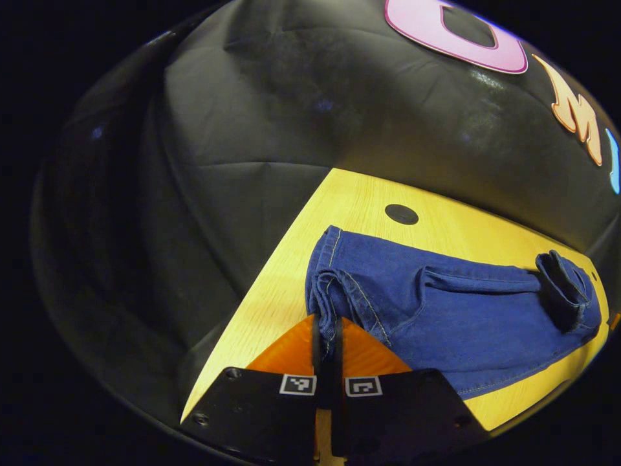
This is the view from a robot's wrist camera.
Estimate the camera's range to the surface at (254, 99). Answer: I'd say 335 millimeters.
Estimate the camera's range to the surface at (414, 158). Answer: I'd say 359 millimeters.
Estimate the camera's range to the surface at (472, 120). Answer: I'd say 240 millimeters.
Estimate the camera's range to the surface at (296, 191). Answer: I'd say 473 millimeters.
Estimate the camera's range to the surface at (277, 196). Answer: I'd say 480 millimeters.
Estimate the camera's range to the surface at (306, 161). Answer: I'd say 434 millimeters.
